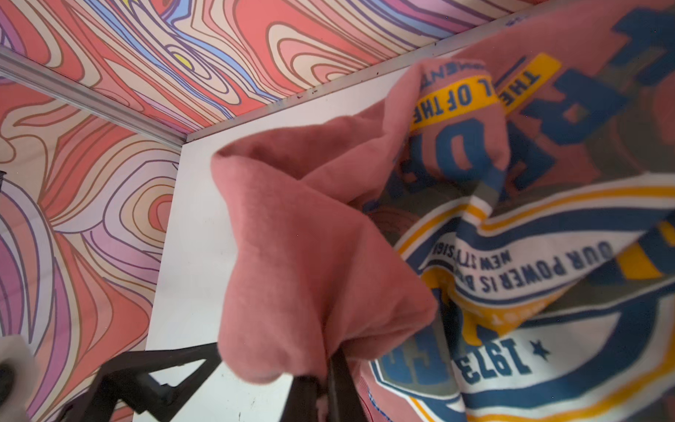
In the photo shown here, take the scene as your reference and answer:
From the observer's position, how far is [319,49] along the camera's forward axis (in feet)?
1.220

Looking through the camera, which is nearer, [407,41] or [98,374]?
[98,374]

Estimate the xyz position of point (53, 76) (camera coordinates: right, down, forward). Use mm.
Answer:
(-554, -246, 441)

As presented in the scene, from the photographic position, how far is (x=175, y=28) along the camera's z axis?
35.1 cm

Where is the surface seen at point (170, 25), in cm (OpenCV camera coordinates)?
(-24.6, -25.5, 34.6)

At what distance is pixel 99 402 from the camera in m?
0.163

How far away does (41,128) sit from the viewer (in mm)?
434

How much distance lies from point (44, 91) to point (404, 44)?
0.666 m

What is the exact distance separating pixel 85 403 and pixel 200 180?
0.449 meters

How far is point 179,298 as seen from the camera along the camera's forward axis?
492mm

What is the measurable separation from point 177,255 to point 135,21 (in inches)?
16.00

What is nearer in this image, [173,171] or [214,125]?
[214,125]

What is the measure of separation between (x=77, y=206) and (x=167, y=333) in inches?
12.26

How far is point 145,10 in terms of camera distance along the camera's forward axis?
327 mm

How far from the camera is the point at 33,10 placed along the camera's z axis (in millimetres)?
330

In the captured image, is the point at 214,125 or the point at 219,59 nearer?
the point at 219,59

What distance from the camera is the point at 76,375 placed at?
1.511 ft

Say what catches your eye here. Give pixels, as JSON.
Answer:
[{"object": "cloth", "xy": [304, 241]}]
